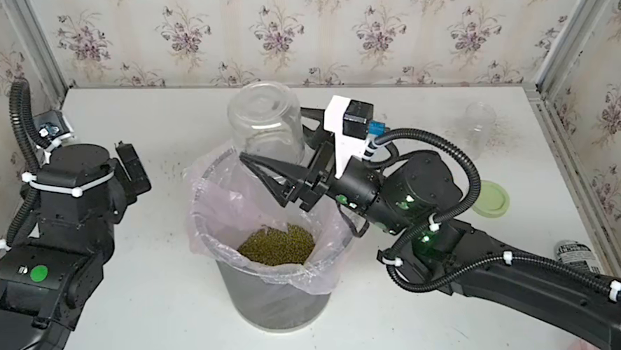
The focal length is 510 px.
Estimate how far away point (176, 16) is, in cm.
112.5
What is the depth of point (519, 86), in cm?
127.1
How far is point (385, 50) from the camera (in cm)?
121.1
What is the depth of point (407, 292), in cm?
57.4
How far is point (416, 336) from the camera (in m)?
0.860
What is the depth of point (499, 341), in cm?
85.8
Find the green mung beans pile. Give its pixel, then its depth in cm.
(289, 244), 92.5 cm
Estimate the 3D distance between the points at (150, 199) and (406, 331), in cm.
49.8
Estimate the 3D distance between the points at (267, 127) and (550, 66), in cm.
95.3
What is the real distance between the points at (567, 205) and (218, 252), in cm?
75.1
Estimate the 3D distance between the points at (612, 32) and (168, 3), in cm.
92.9
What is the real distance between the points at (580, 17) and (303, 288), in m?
0.893
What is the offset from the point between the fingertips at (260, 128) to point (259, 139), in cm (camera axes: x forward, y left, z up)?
4.0, 0.4, -1.4
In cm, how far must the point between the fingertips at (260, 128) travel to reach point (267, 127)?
6.1
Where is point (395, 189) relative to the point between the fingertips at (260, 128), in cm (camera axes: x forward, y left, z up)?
-6.6, -14.7, -6.6
